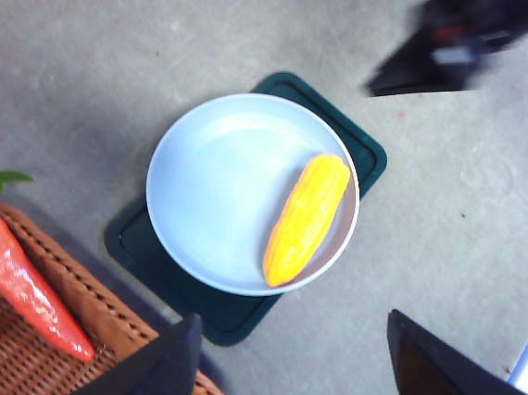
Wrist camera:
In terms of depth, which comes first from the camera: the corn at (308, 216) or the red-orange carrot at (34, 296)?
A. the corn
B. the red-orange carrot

B

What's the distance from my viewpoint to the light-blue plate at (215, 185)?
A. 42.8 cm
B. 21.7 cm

A

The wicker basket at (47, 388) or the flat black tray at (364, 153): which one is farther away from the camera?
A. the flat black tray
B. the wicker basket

A

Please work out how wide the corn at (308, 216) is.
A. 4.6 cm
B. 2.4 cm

A

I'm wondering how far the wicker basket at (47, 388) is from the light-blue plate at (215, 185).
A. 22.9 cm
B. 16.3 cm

A

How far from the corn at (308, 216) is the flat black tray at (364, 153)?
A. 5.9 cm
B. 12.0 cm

B

